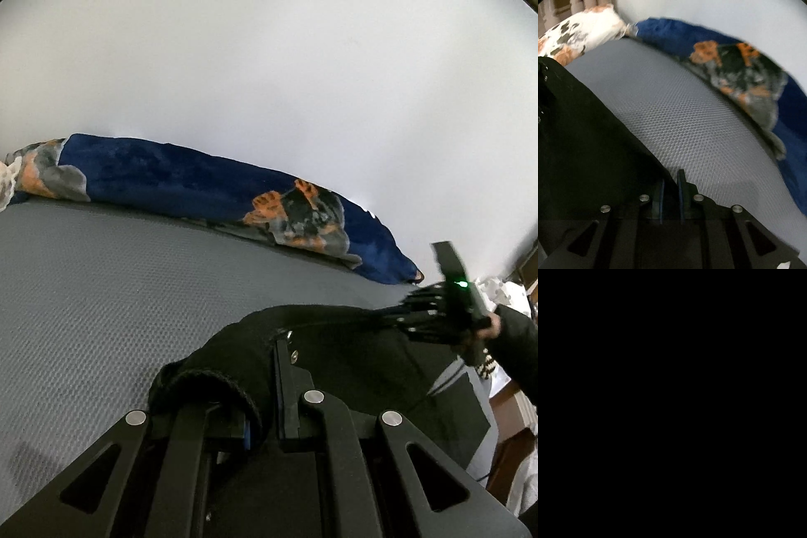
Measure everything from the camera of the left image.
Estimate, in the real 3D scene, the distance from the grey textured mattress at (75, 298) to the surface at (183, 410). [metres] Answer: roughly 0.238 metres
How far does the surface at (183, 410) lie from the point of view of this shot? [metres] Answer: roughly 0.065 metres
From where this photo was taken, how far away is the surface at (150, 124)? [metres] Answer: roughly 0.346 metres
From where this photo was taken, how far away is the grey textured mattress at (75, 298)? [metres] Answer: roughly 0.216 metres
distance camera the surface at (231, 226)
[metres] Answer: roughly 0.426 metres
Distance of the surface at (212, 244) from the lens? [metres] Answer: roughly 0.397 metres
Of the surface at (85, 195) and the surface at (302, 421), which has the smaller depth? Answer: the surface at (302, 421)
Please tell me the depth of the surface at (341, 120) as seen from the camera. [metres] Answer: roughly 0.427 metres
